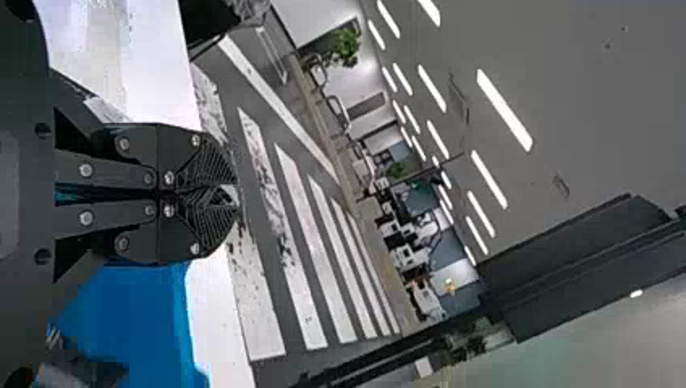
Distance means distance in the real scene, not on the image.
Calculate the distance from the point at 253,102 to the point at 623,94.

about 339.2 centimetres

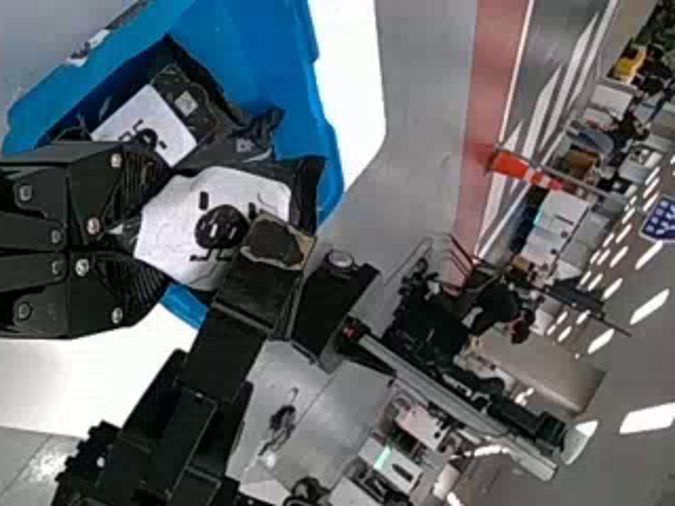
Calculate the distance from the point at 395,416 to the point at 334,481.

about 116.5 centimetres

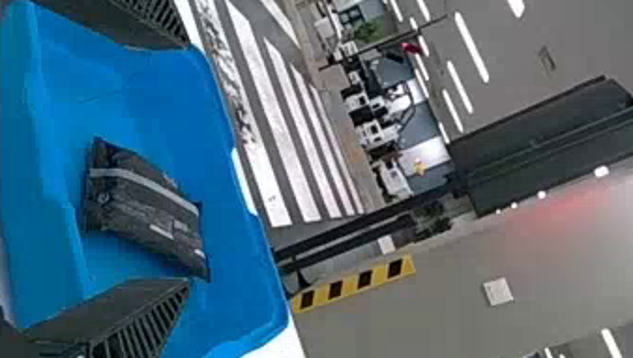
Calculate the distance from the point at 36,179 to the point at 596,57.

about 390.8 centimetres

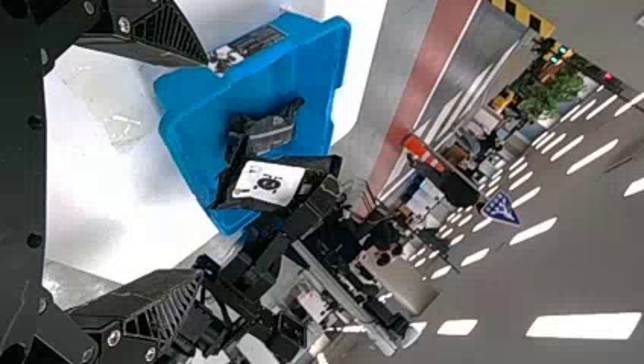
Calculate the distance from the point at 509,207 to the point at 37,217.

about 500.0 centimetres

